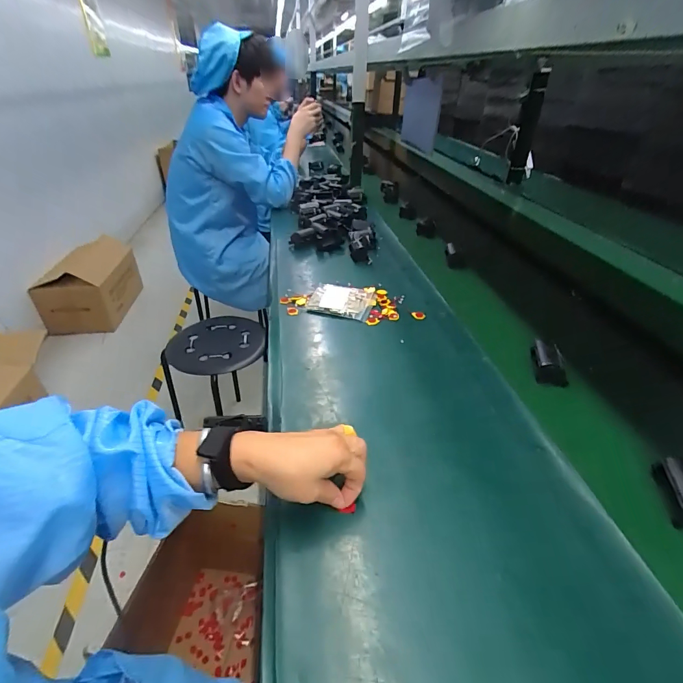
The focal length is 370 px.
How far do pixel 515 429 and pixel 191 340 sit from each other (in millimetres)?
1015

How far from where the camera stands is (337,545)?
0.377 metres

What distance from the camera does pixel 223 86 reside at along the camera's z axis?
1.421 metres

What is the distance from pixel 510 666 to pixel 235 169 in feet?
4.562

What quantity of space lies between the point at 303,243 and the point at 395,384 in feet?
1.971

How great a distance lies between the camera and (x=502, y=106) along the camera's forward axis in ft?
6.424

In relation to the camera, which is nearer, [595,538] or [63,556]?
[63,556]

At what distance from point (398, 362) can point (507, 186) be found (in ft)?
4.639

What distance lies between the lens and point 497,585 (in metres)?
0.336

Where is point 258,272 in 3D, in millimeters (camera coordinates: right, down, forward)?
(-346, -290, 1561)

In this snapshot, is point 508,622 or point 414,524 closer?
point 508,622

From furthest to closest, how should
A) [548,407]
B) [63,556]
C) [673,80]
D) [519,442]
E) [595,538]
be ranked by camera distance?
[673,80] > [548,407] > [519,442] > [595,538] > [63,556]

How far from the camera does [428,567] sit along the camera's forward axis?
0.354 meters

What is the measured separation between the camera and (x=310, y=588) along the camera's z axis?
346 mm

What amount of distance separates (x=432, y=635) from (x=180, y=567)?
935mm

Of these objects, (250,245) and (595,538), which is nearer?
(595,538)

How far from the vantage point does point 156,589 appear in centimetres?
97.9

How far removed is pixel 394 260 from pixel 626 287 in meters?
0.555

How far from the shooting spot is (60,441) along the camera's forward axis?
27.8 centimetres

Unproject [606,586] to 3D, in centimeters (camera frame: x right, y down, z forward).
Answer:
(23.4, 21.6, 33.3)

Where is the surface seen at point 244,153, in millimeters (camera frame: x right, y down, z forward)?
(-345, -667, 1323)

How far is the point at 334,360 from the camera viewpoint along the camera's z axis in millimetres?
628

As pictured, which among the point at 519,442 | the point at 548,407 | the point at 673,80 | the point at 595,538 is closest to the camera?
the point at 595,538
